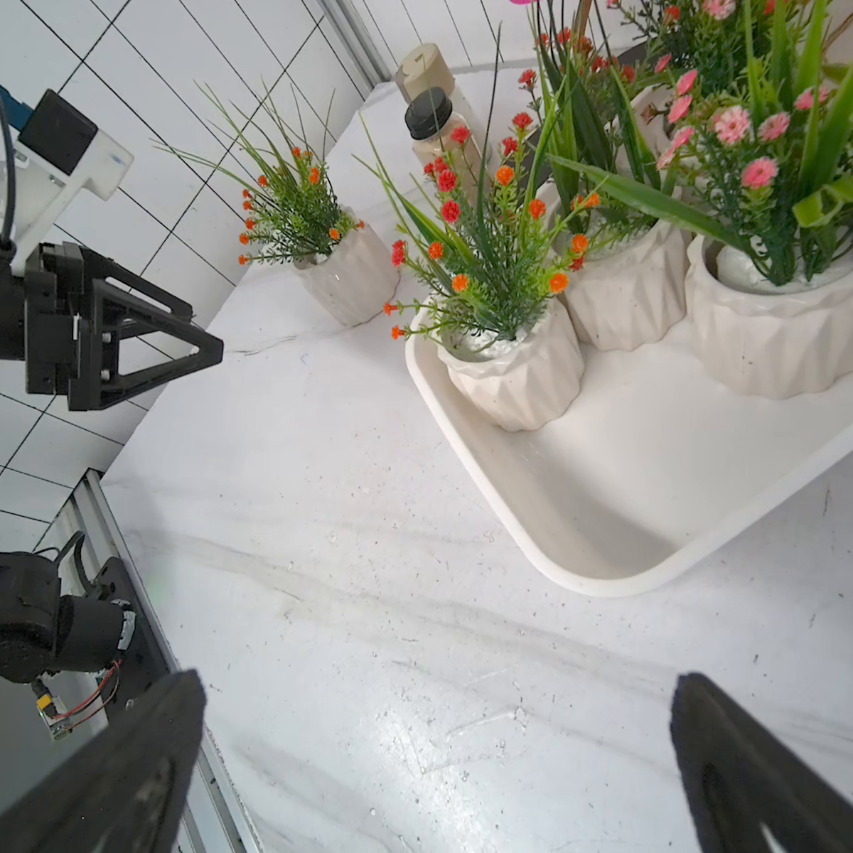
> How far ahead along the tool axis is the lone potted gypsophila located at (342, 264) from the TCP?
41.3 centimeters.
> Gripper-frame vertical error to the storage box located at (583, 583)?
7.5 centimeters down.
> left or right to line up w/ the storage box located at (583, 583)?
Right.
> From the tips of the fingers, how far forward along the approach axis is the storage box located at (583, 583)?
10.9 centimeters.
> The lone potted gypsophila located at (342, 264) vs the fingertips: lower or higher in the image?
Higher.
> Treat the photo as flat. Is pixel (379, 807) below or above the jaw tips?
Below.
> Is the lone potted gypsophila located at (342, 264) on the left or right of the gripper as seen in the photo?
Left.
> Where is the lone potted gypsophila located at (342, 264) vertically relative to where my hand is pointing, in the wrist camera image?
1.2 centimeters up.
